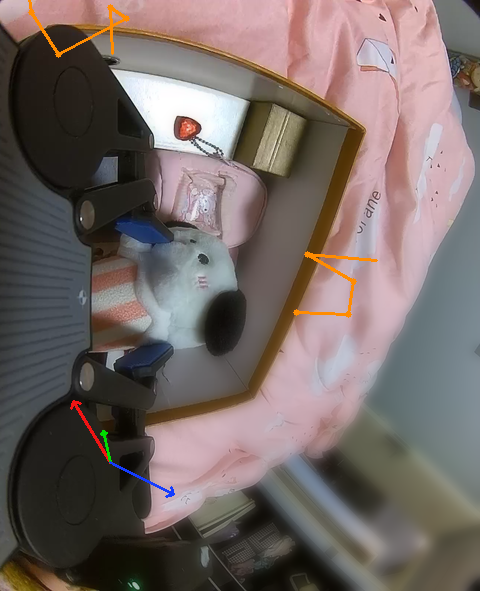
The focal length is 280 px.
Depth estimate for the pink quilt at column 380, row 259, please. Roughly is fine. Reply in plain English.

The depth is 46 cm.

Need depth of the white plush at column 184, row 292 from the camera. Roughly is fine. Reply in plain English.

That's 13 cm.

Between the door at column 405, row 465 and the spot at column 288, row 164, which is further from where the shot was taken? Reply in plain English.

I'd go with the door at column 405, row 465.

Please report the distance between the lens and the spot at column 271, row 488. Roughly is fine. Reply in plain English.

182 cm.

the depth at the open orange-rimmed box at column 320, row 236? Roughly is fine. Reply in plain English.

The open orange-rimmed box at column 320, row 236 sits about 21 cm away.

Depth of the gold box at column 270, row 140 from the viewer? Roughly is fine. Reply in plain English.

Estimated at 20 cm.

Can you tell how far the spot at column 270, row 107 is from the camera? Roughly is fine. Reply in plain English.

About 18 cm.

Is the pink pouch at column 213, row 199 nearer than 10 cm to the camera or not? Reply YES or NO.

NO.

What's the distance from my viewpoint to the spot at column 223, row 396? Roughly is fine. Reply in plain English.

30 cm.

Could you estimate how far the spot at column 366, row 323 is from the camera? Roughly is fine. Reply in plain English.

About 54 cm.

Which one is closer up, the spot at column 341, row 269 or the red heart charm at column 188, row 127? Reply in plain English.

Going with the red heart charm at column 188, row 127.

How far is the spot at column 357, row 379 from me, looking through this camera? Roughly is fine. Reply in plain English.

90 cm, roughly.

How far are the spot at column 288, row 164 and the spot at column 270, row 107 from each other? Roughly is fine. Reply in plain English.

The distance is about 5 cm.

